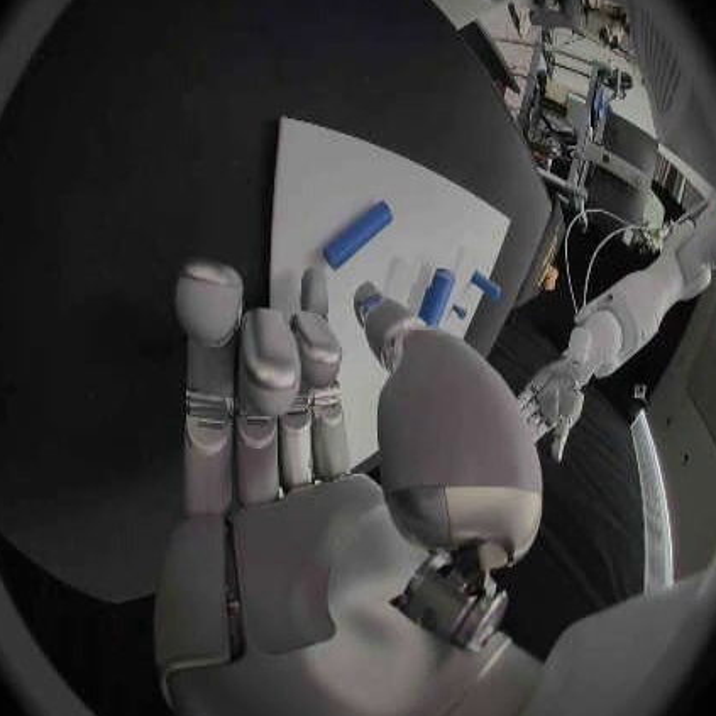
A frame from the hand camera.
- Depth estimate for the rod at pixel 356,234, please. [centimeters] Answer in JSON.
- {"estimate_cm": 13.9}
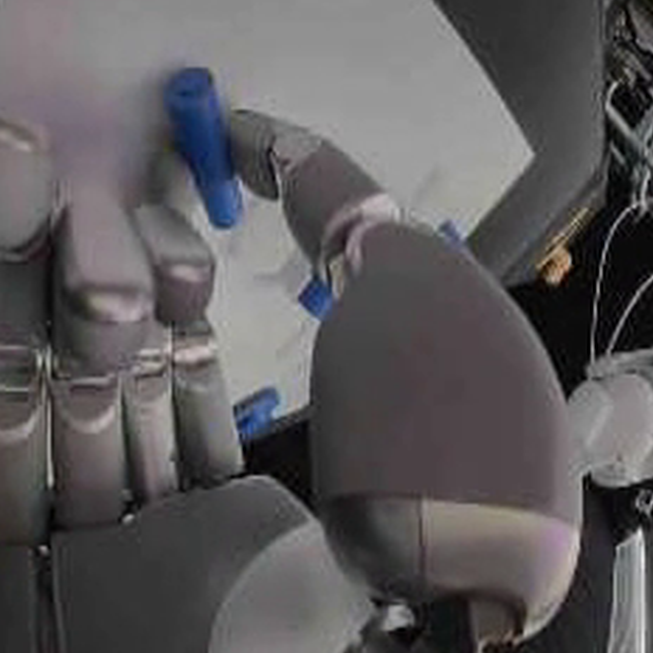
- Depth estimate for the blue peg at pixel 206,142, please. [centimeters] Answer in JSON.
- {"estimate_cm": 10.5}
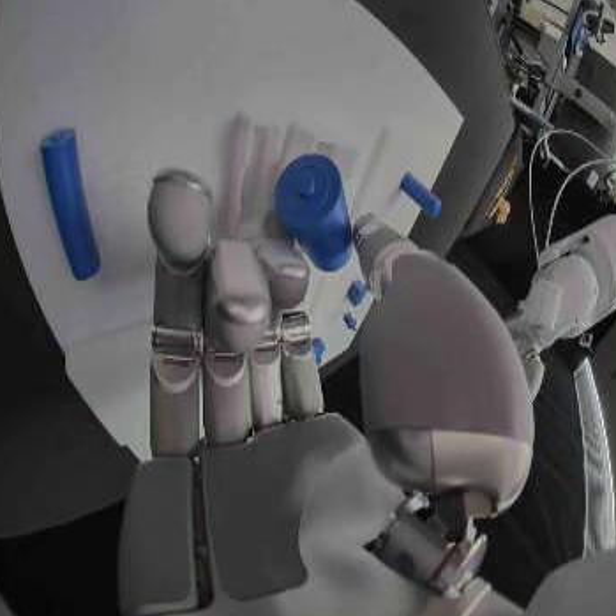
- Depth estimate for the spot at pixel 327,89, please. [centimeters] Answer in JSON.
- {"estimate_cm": 11.1}
